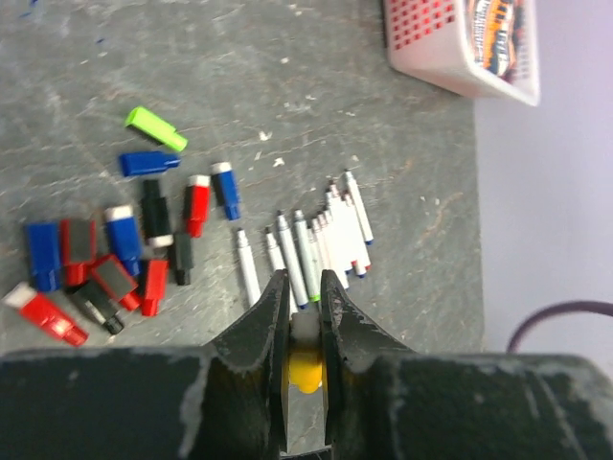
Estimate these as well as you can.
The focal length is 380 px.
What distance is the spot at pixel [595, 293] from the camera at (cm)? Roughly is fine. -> about 61 cm
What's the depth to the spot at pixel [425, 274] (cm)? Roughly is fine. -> about 51 cm
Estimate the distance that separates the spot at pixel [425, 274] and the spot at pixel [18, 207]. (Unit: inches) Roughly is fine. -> about 18 in
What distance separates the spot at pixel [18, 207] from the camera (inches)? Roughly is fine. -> about 7 in
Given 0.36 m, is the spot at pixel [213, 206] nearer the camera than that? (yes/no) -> yes
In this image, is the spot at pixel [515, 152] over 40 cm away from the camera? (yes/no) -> yes
